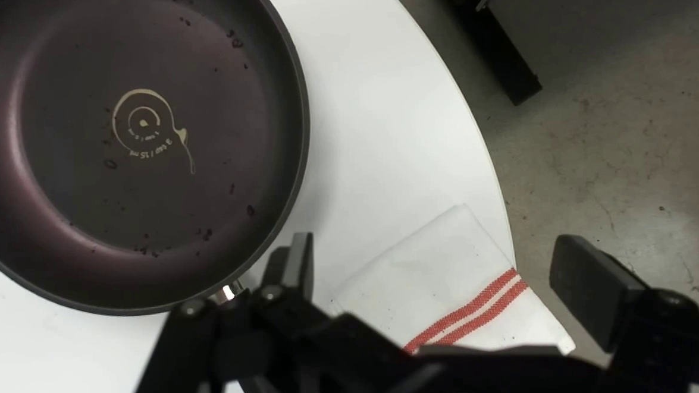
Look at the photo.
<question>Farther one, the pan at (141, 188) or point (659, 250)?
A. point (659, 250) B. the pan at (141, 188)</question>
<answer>A. point (659, 250)</answer>
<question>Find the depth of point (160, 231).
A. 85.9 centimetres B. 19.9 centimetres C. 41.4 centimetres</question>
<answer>C. 41.4 centimetres</answer>
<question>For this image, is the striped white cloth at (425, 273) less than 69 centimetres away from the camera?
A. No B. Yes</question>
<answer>B. Yes</answer>
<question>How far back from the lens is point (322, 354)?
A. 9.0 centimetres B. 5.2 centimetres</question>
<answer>A. 9.0 centimetres</answer>
